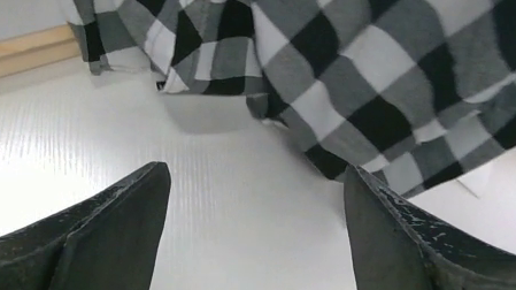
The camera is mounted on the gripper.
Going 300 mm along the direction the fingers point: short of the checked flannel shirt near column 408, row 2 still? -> No.
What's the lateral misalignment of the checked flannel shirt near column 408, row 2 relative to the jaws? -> Right 81 mm.
